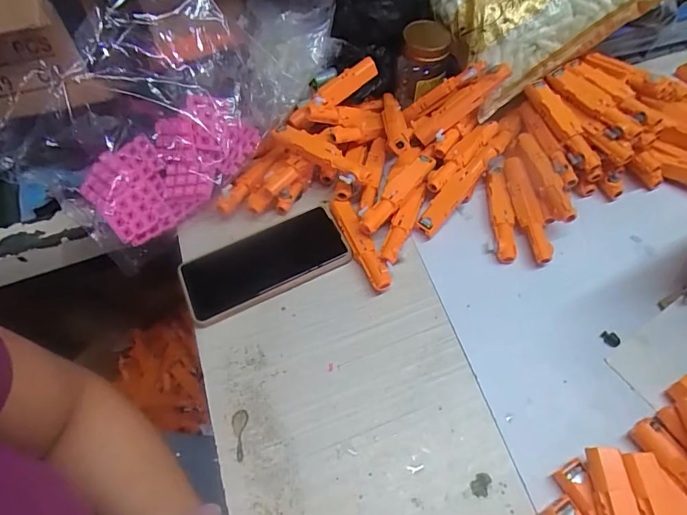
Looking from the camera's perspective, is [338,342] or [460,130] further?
[460,130]

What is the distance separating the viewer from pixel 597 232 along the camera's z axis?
0.436 metres

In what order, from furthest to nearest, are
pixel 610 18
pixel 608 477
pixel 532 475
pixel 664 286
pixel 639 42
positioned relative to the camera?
1. pixel 639 42
2. pixel 610 18
3. pixel 664 286
4. pixel 532 475
5. pixel 608 477

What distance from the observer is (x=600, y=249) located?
42.3cm

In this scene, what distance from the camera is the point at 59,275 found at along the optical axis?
0.790 m

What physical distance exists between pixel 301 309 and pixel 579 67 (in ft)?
1.365

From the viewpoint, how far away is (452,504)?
32.3 centimetres

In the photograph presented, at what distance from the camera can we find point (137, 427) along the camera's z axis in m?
0.339

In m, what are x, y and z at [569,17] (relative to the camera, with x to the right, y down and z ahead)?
(0.249, -0.265, 0.448)

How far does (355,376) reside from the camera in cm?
37.9

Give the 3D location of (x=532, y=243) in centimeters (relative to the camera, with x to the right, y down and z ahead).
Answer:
(18.8, -1.4, 41.1)

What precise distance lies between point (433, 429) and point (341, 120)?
33.6 cm

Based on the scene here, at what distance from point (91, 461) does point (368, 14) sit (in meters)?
0.495

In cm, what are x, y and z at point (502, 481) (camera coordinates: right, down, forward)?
(12.3, 17.2, 32.7)

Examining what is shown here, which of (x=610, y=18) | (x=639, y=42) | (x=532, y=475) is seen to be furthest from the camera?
(x=639, y=42)

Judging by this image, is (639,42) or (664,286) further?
(639,42)

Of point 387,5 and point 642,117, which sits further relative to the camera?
point 387,5

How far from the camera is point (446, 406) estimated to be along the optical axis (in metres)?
0.360

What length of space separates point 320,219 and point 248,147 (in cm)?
10.7

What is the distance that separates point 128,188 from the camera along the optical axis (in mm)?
463

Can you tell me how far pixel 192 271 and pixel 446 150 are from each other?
0.999 feet

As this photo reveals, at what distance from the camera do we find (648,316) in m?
0.377

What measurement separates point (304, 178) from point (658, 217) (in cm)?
38.7
